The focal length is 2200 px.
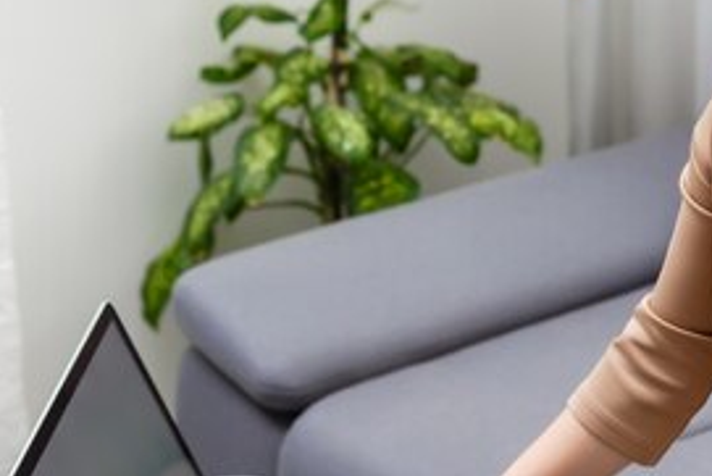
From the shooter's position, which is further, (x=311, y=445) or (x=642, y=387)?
(x=311, y=445)

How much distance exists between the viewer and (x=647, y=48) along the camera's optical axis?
3.04 meters

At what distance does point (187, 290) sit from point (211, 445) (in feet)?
0.58

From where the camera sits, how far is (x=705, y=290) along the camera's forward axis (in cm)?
177

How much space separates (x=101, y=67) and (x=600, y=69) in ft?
2.37

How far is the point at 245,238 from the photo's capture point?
10.1 feet

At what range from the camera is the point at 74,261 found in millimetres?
2923

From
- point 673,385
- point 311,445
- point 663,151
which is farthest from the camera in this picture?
point 663,151

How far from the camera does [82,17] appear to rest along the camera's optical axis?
9.24ft

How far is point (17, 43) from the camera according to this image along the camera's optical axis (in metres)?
2.77

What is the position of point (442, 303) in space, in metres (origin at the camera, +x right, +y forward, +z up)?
(0.10, 2.42, -0.07)

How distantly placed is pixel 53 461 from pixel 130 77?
4.15ft

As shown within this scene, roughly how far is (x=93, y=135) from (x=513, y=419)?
0.89m

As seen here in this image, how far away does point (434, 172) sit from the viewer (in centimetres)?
324

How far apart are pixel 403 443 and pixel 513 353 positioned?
228 millimetres

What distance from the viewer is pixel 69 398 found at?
1.74m

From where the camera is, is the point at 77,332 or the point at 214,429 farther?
the point at 77,332

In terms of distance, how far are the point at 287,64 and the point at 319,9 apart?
0.27 feet

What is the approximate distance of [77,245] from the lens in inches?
115

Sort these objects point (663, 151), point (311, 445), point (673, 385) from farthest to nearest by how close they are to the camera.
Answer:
point (663, 151), point (311, 445), point (673, 385)

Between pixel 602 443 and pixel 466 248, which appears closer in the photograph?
pixel 602 443

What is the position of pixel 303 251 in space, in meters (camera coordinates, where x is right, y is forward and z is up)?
(-0.06, 2.53, -0.02)

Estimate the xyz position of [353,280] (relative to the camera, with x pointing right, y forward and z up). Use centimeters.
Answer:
(0, 245, -5)
